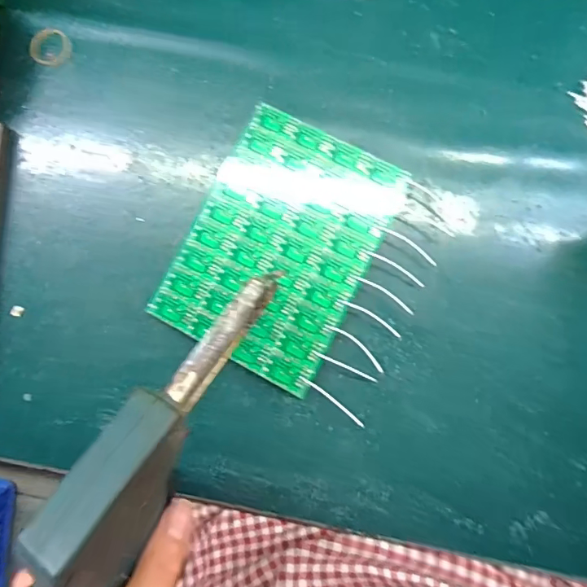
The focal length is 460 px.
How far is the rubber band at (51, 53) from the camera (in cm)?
36.3
